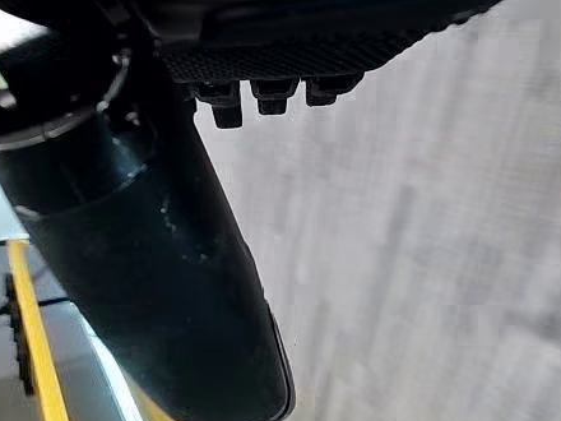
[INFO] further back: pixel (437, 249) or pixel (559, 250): pixel (437, 249)
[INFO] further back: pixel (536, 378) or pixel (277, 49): pixel (536, 378)
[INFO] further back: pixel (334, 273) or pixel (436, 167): pixel (334, 273)
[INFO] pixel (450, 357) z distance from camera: 69.4 centimeters
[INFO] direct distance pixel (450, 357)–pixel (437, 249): 18.5 centimeters
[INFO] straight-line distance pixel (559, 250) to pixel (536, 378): 19.1 centimeters
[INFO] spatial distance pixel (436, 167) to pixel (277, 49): 67.4 centimeters
